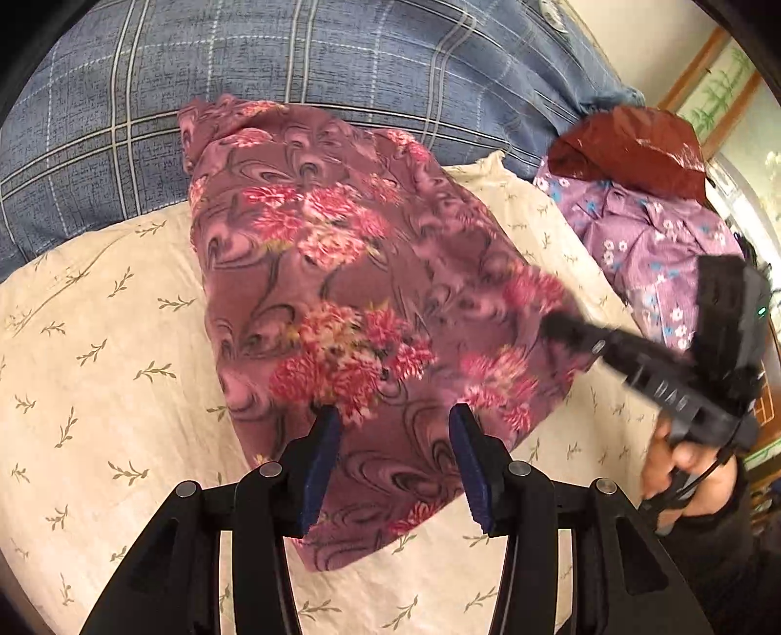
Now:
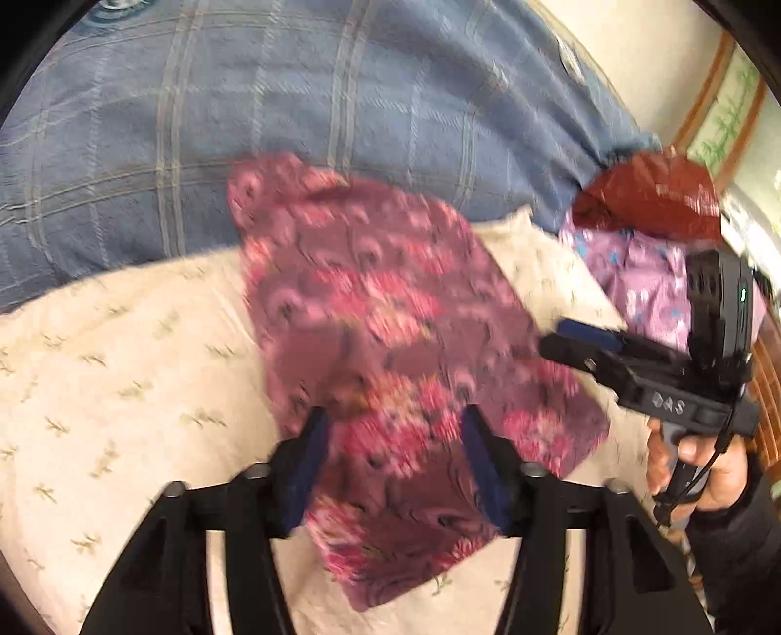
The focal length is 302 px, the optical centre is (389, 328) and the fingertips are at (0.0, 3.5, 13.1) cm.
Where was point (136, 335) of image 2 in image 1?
[94, 298]
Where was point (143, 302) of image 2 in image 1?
[99, 265]
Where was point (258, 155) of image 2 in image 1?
[208, 100]
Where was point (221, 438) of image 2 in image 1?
[171, 391]
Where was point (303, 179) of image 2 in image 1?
[240, 109]
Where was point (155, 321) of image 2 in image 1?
[110, 282]
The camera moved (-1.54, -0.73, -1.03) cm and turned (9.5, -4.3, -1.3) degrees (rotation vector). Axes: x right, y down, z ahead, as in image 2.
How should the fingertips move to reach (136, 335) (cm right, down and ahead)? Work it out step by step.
Match in image 1: (94, 298)
Lens distortion: too large to triangulate
Depth ~ 16.0 cm
Right of the camera ~ -18.2 cm
Down from the camera ~ 0.5 cm
From the fingertips = (right, down, depth) - fingertips = (-18.2, 0.5, 16.0) - (0.0, 3.5, 13.1) = (-18.2, -3.0, 2.9) cm
Would closing now pinch that exact spot? no
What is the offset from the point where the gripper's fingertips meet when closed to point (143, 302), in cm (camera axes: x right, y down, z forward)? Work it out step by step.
Match in image 1: (99, 265)
Lens distortion: too large to triangulate
Depth ~ 17.7 cm
Right of the camera ~ -19.3 cm
Down from the camera ~ -2.0 cm
From the fingertips = (right, down, depth) - fingertips = (-19.3, -2.0, 17.7) - (0.0, 3.5, 13.1) = (-19.3, -5.5, 4.6) cm
Would closing now pinch that exact spot? no
